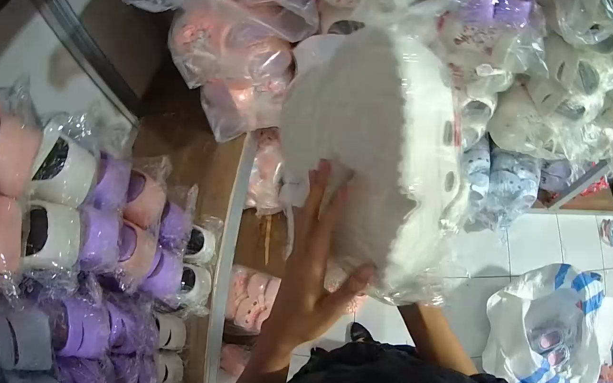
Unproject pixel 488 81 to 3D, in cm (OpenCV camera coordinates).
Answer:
(34.1, -21.7, 45.3)

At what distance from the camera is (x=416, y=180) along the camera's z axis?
7.03 inches

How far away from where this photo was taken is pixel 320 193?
0.237 metres

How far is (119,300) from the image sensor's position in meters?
0.387

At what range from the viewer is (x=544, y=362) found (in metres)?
0.617

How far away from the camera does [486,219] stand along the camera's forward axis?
1182mm

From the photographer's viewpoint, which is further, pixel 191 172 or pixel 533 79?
pixel 191 172

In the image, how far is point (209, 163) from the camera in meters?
0.713

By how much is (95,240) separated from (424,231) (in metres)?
0.374

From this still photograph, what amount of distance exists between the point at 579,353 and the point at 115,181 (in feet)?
5.020

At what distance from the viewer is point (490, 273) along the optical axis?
1.238 metres

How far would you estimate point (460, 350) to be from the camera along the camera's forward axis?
0.947 feet

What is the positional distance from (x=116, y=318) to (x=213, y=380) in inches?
11.65

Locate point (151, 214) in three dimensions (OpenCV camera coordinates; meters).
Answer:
(-0.258, 0.035, 0.437)

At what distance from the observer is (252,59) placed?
50.8 centimetres

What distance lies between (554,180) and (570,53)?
111.8 cm

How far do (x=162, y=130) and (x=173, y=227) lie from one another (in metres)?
0.448

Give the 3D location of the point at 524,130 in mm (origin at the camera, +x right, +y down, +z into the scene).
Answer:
(516, -155, 549)

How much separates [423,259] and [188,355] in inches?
21.02
